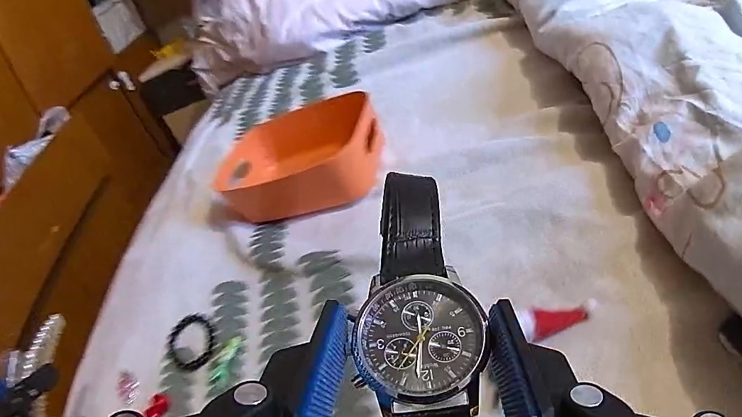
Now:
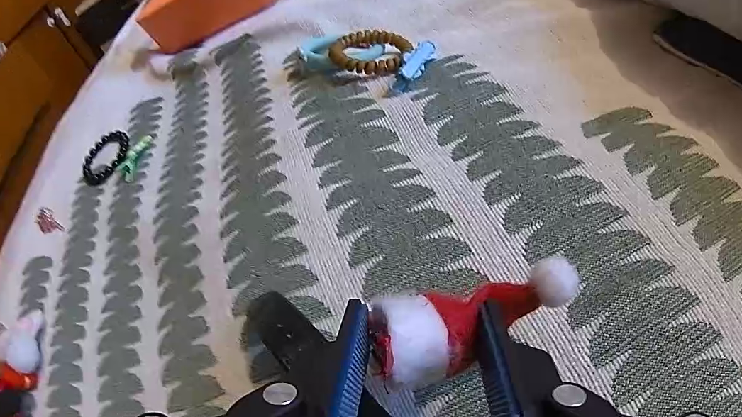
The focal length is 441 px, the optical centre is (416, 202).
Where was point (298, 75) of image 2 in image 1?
hidden
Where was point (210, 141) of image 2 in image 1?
hidden
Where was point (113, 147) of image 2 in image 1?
[198, 331]
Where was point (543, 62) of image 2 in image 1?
[619, 379]
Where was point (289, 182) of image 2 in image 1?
out of view
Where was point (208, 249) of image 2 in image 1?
out of view
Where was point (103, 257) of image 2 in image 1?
out of view
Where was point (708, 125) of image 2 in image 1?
out of view
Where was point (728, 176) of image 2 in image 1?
out of view
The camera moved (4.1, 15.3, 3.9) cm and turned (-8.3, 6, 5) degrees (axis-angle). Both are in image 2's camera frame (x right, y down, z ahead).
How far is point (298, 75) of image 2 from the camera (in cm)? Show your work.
Match in image 1: hidden, so can't triangulate
Depth by eye: about 30.2 cm
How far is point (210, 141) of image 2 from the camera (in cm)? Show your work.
Match in image 1: hidden, so can't triangulate
Depth by eye: about 30.5 cm
